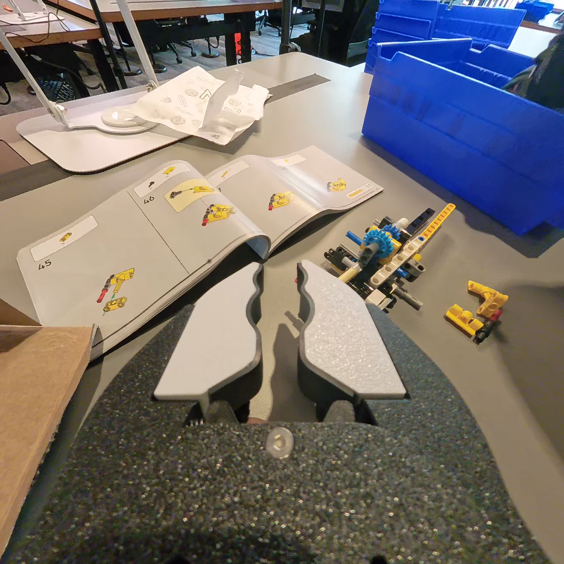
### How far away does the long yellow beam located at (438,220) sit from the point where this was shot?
About 23.6 cm

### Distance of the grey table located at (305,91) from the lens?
About 47.1 cm

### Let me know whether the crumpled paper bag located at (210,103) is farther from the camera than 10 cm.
Yes

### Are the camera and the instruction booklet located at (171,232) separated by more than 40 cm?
No

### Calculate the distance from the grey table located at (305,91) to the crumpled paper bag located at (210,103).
About 25.9 cm

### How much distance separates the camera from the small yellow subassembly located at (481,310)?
About 20.0 cm

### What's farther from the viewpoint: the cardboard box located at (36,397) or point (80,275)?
Point (80,275)

